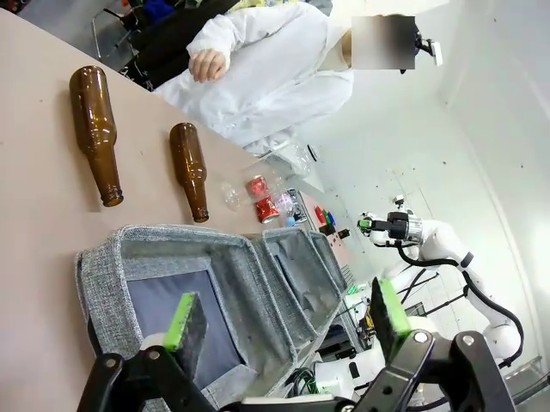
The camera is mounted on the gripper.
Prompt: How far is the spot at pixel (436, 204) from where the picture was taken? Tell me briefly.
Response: The spot at pixel (436, 204) sits about 295 centimetres away.

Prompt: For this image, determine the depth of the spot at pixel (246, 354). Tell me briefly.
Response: Depth: 46 centimetres.

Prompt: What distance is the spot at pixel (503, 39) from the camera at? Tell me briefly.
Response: Roughly 143 centimetres.

